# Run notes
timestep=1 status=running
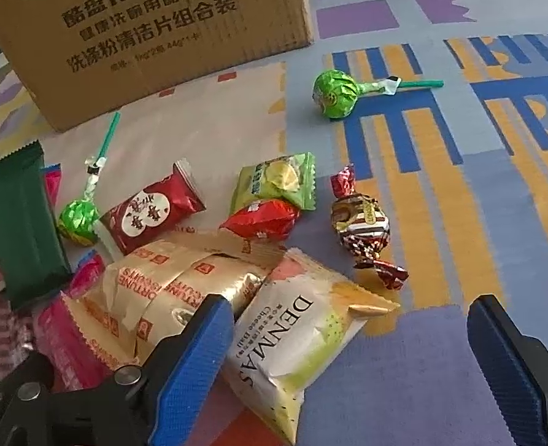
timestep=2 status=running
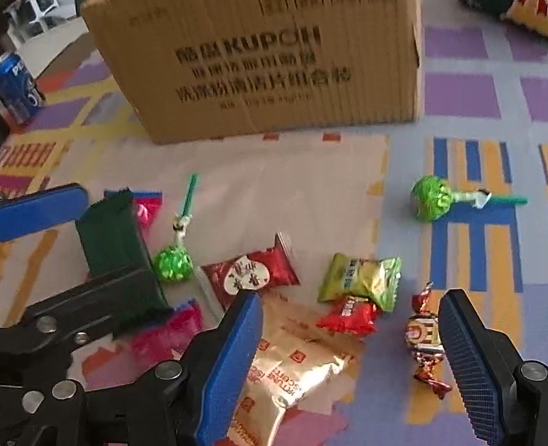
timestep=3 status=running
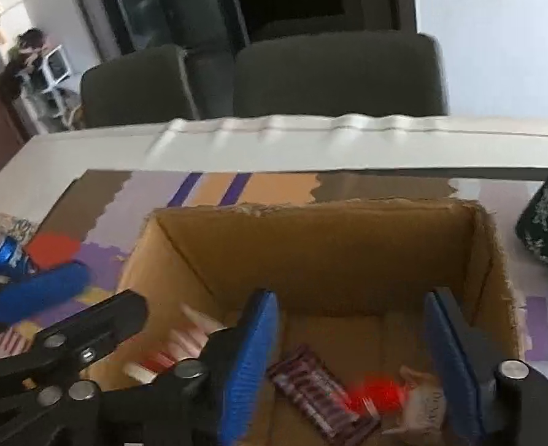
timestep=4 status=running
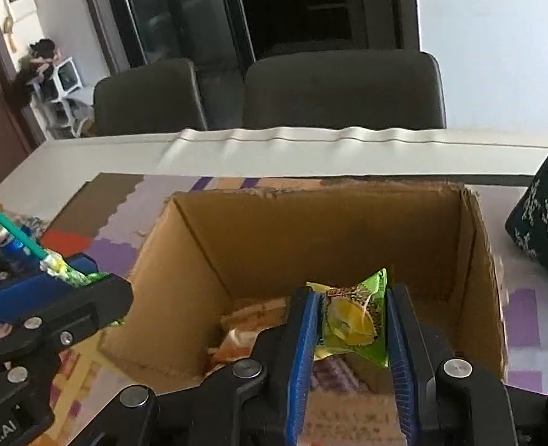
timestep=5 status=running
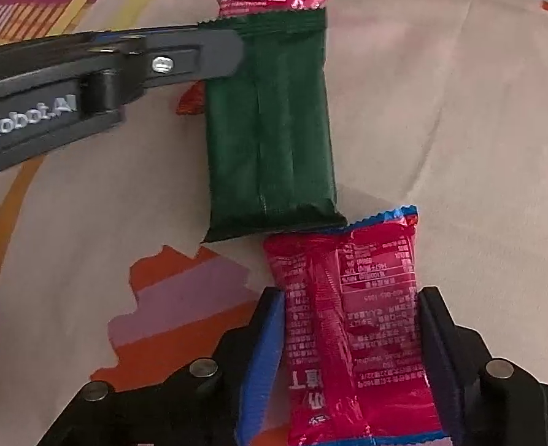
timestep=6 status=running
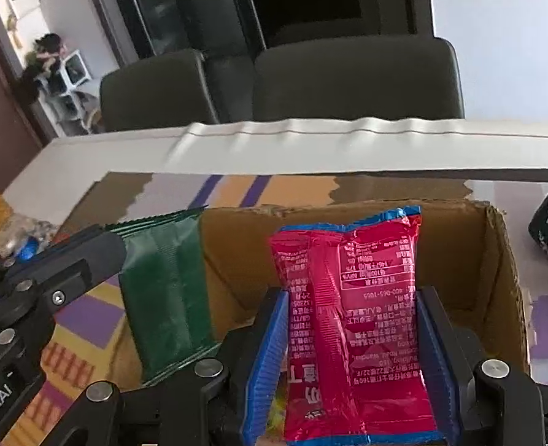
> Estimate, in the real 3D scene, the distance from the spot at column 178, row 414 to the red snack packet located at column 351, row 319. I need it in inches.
2.4
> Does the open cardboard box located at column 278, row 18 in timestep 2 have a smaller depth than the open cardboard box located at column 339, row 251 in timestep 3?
yes
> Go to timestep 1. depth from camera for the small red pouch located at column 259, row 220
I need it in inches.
5.6
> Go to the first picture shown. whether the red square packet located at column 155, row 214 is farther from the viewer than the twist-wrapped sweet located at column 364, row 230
yes
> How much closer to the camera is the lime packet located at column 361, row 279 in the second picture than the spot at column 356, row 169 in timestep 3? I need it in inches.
11.3
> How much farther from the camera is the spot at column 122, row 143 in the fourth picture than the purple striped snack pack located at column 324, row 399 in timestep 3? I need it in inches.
21.3
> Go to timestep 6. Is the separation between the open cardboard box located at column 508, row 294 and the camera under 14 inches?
yes
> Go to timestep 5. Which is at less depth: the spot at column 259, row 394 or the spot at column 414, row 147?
spot at column 259, row 394
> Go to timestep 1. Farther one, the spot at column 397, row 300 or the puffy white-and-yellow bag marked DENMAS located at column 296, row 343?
spot at column 397, row 300
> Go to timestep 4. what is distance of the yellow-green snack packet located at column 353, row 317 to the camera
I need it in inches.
4.2
